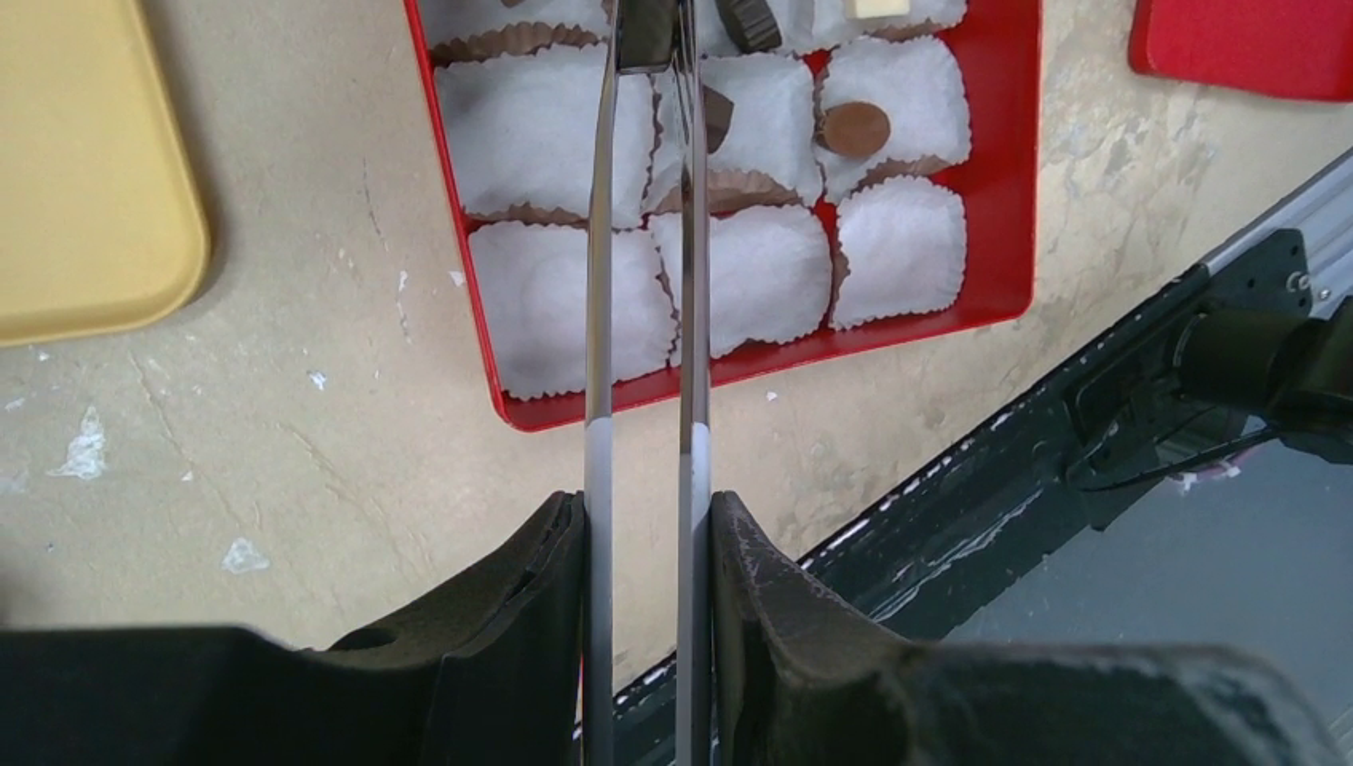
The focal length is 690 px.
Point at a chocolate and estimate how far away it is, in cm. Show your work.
Location: (852, 128)
Opposite edges: (853, 102), (853, 157)
Apparent size = 157 − 102 = 55 px
Physical size ≈ 2.4 cm
Distance from the camera = focal length × physical size / apparent size = 690 × 2.4 / 55 = 30.1 cm
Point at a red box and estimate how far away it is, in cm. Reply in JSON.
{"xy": [993, 40], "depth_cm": 30.5}
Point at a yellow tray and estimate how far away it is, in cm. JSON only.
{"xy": [101, 208], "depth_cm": 24.3}
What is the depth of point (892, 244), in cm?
33.5
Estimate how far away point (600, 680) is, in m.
0.118
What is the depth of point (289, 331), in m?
0.276
